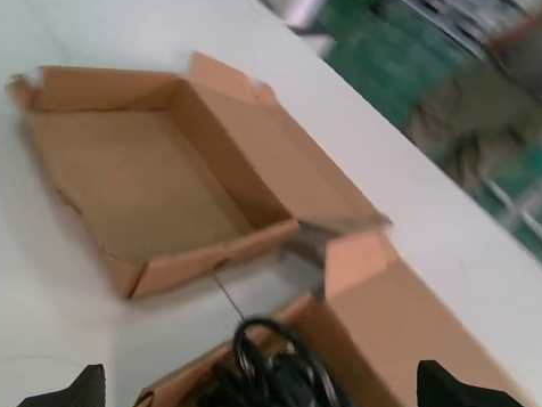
- closer to camera: the spot at x=96, y=263 or the spot at x=288, y=2? Answer in a sentence.
- The spot at x=96, y=263 sits closer.
- I'd like the distance from the camera to the spot at x=202, y=351. (Unit: millimetres) Tell me briefly.
- 360 millimeters from the camera.
- I want to know how far the spot at x=313, y=283 is from the camera. (Unit: millimetres) Tell me briefly.
- 469 millimeters or so.
- Work out whether the spot at x=6, y=67 or the spot at x=249, y=55 is the more distant one. Answer in a sentence.
- The spot at x=249, y=55 is further away.
